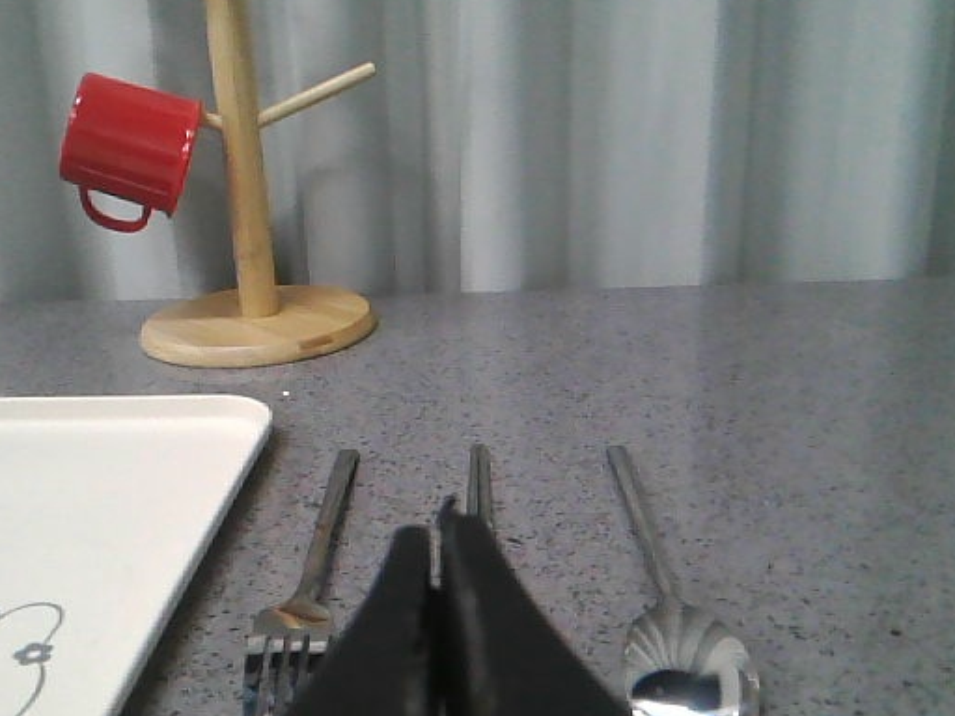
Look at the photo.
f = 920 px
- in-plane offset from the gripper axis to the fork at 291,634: 0.042 m to the left, 0.101 m down.
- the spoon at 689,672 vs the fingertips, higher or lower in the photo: Lower.
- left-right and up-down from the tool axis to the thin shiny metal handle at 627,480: 0.079 m to the right, 0.118 m down.
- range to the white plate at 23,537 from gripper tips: 0.289 m.
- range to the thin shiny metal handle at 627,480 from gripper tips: 0.277 m.
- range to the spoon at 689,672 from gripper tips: 0.169 m.
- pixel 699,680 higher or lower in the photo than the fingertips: Lower.
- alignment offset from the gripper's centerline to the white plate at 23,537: 0.159 m to the left, 0.126 m down.
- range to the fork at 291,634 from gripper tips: 0.161 m.
